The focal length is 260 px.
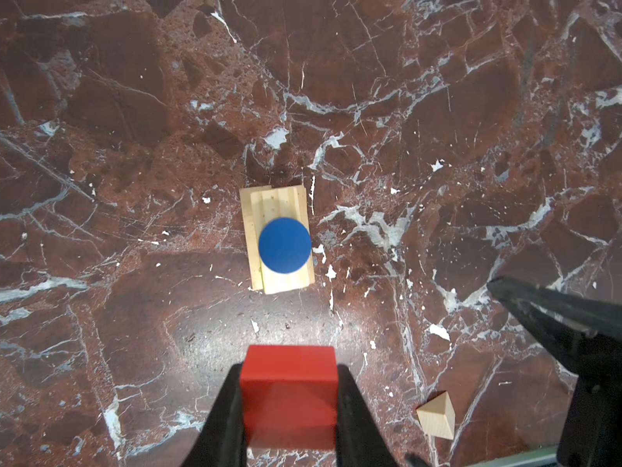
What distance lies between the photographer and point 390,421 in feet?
0.909

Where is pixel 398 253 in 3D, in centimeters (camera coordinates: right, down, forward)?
(8.5, 1.9, 26.2)

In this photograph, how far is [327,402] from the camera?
0.081m

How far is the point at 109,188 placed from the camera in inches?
7.92

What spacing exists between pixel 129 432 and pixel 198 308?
0.387ft

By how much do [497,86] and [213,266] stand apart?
31.9 cm

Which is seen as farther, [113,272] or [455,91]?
[455,91]

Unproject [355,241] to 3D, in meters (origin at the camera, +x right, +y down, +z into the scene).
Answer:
(0.042, 0.007, 0.251)

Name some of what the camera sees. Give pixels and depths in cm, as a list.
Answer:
- red block (289, 387): 8.1 cm
- disc (285, 244): 14.6 cm

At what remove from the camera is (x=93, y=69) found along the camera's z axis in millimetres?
192

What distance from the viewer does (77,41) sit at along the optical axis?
0.617 feet

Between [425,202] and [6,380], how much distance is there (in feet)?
1.272

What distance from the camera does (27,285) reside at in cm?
19.4

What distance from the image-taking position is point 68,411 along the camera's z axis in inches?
8.21

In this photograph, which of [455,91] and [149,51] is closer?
[149,51]

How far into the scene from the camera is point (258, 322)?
237mm

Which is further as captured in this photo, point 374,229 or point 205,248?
point 374,229

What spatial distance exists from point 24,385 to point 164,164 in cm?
20.2
